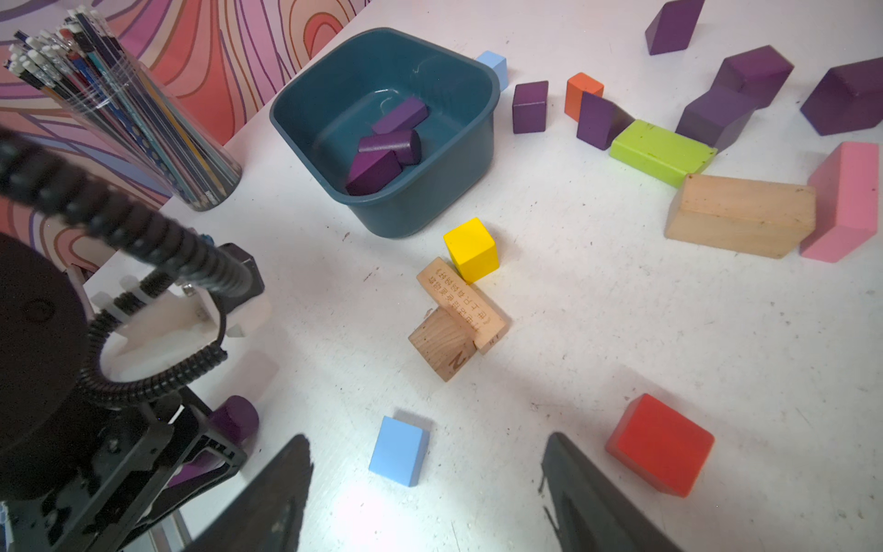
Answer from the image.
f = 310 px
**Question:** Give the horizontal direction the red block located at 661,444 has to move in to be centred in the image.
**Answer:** left

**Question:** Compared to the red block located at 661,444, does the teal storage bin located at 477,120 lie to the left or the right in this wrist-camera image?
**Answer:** left

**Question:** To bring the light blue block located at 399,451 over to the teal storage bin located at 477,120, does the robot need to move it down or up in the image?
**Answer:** up

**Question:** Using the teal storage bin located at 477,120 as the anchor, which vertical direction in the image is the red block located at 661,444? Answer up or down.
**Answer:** down

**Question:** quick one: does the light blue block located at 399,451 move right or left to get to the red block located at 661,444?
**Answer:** right

